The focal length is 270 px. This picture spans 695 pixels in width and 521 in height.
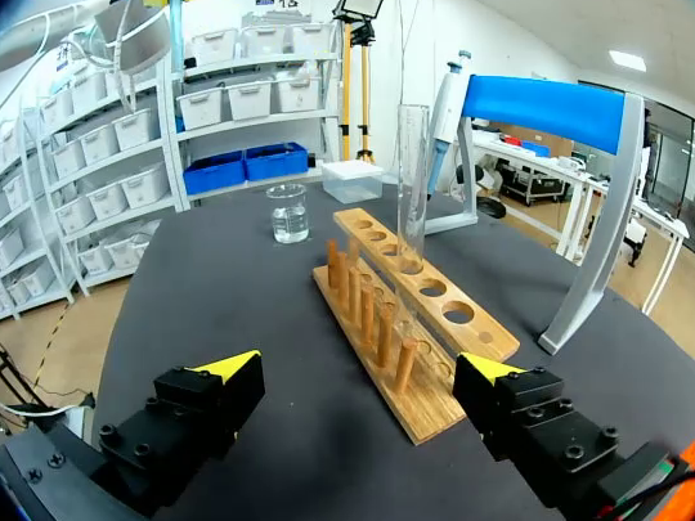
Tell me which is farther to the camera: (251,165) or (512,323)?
(251,165)

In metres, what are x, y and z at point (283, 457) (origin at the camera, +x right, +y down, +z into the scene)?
(-0.049, 0.146, 0.159)

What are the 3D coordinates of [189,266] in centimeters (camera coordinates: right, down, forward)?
(-25.8, 1.0, 39.1)

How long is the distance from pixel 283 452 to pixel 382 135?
8.663ft

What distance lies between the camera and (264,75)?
1661mm

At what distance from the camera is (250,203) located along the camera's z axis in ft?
2.030

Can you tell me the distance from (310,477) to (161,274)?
0.385 m

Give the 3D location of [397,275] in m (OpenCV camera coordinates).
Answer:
(0.038, 0.012, 0.206)

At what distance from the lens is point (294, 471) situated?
0.150m

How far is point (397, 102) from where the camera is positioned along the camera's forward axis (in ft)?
7.452

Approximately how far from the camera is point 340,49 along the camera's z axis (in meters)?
1.407

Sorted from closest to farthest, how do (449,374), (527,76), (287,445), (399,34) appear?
1. (287,445)
2. (449,374)
3. (399,34)
4. (527,76)

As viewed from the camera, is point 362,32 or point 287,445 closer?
point 287,445

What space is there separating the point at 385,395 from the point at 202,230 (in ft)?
1.596

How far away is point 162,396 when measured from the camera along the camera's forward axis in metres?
0.064

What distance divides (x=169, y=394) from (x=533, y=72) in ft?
15.580

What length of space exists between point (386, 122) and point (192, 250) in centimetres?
239.7

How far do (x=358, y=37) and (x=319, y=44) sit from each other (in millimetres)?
372

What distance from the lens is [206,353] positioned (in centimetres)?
24.7

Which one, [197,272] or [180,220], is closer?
[197,272]

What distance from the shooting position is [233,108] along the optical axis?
4.492 ft

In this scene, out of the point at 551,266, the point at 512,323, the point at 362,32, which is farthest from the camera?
the point at 362,32

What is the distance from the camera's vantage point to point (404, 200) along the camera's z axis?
0.586 ft
